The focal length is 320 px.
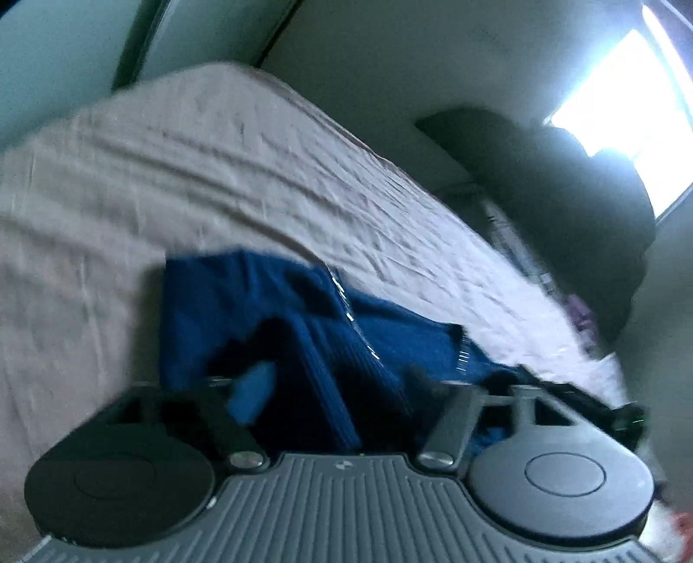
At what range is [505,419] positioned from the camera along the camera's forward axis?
0.075 metres

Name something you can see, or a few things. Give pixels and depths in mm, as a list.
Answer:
- bed (217, 165): 286 mm

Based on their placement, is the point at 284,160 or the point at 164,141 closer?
the point at 164,141

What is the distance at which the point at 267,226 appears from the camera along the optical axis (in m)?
0.284

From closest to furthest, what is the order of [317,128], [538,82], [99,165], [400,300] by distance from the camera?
[99,165] → [400,300] → [317,128] → [538,82]

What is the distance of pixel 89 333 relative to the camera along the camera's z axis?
141mm

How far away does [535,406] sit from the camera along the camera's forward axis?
0.263 feet

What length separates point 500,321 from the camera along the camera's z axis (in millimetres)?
511

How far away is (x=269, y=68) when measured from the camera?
1197 mm

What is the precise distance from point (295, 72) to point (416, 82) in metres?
0.537

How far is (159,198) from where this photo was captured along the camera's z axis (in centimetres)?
22.1

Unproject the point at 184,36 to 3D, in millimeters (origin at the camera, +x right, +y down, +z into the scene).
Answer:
(-433, -688, 588)

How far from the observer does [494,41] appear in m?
0.949

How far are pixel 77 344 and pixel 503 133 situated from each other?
1.574 m

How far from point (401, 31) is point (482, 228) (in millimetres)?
898

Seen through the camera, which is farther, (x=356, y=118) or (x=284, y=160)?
(x=356, y=118)

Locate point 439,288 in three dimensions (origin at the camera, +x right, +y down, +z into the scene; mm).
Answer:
(133, -1, 430)

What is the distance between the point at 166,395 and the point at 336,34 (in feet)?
4.886
